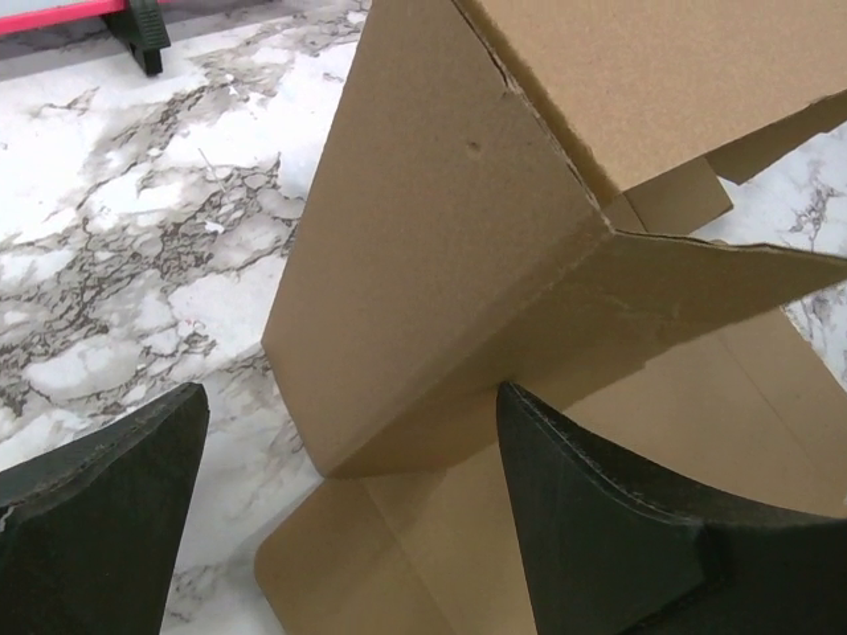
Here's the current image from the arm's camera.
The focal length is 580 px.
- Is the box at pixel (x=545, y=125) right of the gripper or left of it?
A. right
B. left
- A. right
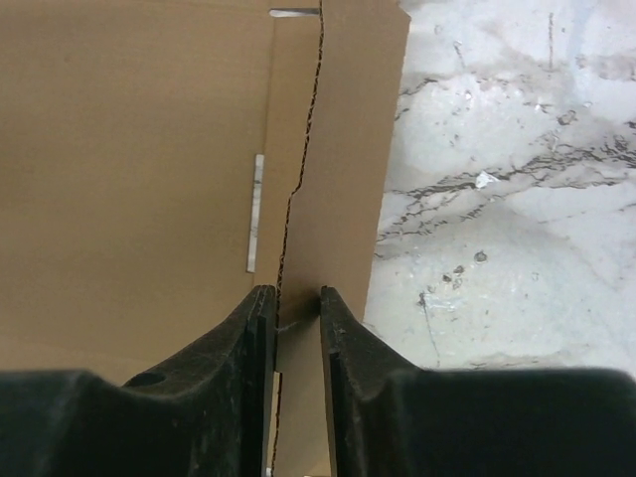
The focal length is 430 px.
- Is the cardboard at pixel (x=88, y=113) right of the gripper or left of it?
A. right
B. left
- B. left
